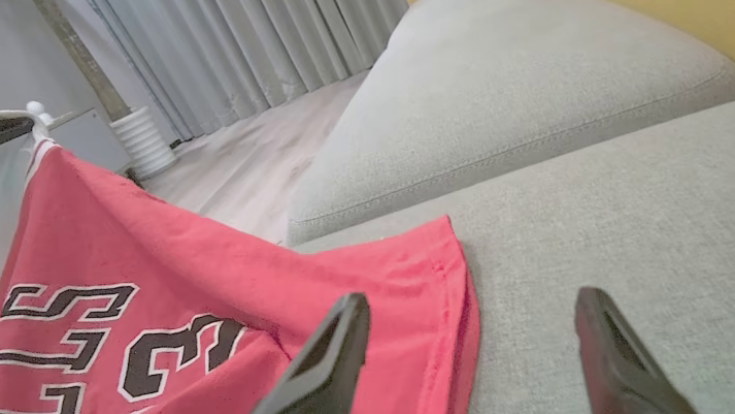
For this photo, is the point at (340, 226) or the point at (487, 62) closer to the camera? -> point at (340, 226)
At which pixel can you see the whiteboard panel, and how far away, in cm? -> no whiteboard panel in this image
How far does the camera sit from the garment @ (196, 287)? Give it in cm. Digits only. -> 31.1
